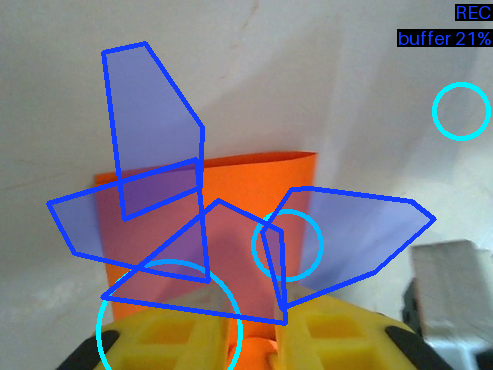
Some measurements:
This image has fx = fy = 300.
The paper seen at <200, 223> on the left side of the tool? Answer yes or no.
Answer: yes
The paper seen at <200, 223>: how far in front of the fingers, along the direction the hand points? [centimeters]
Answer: 4.1 centimeters
